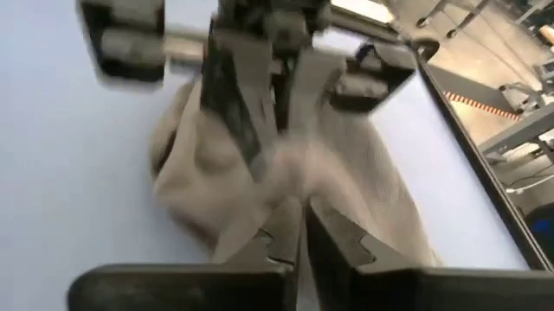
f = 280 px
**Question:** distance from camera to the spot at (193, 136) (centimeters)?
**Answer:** About 25.2 centimeters

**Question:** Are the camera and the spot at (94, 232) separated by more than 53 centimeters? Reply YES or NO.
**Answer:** NO

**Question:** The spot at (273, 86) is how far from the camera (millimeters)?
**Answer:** About 163 millimeters

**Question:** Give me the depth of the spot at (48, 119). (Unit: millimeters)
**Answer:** About 256 millimeters

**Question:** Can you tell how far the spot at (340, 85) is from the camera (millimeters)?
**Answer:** About 180 millimeters

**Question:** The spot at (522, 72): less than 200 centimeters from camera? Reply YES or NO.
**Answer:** NO

